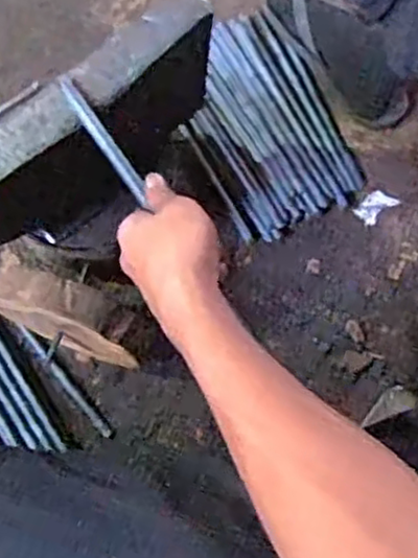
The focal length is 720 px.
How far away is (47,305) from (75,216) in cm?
9.1

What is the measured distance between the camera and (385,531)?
1.038 ft

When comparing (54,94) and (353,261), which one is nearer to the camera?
(54,94)

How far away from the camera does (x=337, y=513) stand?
1.053ft

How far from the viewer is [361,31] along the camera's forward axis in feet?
3.214

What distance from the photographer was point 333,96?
995mm

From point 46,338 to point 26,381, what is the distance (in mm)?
57

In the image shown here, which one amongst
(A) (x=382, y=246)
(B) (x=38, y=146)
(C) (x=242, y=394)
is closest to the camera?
(C) (x=242, y=394)

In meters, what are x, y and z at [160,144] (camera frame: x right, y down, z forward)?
(-0.063, -0.173, 0.920)

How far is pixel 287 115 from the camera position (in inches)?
38.80

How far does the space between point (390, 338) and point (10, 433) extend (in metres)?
0.466

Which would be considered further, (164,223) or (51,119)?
(51,119)

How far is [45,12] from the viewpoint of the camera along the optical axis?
3.352 ft

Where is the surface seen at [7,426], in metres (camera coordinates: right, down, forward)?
(-0.224, 0.163, 0.810)

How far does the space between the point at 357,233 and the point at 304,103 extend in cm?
19.8

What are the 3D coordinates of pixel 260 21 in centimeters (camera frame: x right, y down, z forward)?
(7.5, -37.4, 102.7)

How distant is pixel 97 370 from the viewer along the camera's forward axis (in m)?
0.864

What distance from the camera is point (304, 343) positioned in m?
0.888

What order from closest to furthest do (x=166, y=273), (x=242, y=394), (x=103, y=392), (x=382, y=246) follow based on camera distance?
(x=242, y=394) → (x=166, y=273) → (x=103, y=392) → (x=382, y=246)

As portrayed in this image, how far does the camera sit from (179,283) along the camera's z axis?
1.416ft

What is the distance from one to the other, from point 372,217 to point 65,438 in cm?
48.1

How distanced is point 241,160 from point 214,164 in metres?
0.038

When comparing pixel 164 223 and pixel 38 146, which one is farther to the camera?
pixel 38 146
